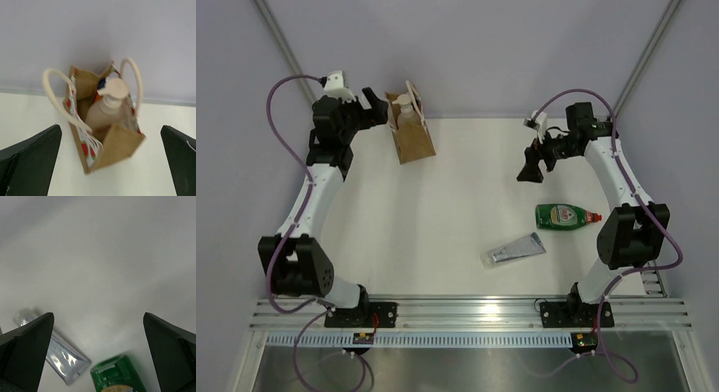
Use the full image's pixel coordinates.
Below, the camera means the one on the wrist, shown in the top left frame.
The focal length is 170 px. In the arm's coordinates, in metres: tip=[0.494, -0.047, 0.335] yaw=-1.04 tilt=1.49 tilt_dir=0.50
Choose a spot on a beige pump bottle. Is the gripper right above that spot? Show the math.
Beige pump bottle: pixel (105, 111)
Spot straight below the gripper: (76, 193)
Offset right in the picture ≈ 0.028 m
Offset up in the picture ≈ 0.137 m
Picture right, in the arm's axes = (cos(yaw), sin(yaw)) = (cos(-1.04), sin(-1.04)) = (0.506, -0.862)
Picture up, in the arm's axes = (-sin(yaw), cos(yaw)) = (0.862, 0.506)
Move = offset right × picture right + offset up × picture up = 0.028 × (0.506, -0.862) + 0.137 × (0.862, 0.506) = (0.132, 0.045) m
Target = tip + move = (0.494, -0.047) + (0.132, 0.045) = (0.626, -0.002) m
Length of the move = √(0.132² + 0.045²) = 0.139 m
Lined up (within 0.02 m)? 0.139 ≥ 0.02, so no
